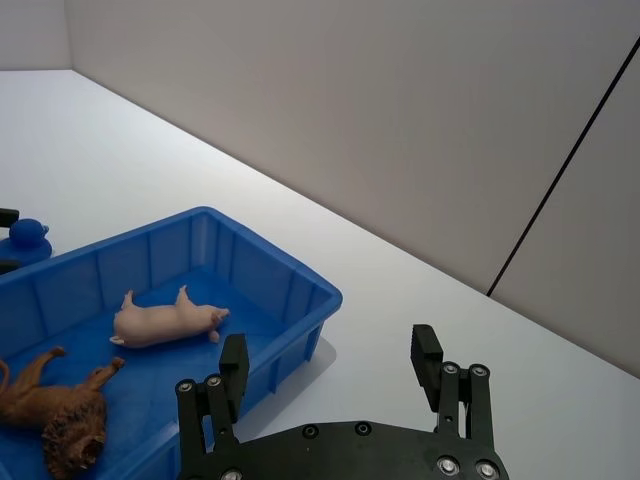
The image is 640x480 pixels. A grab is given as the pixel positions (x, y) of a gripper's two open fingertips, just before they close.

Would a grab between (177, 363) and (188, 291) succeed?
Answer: Yes

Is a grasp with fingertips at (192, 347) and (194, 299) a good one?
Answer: Yes

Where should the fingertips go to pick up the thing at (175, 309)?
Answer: [[159, 302], [178, 363]]

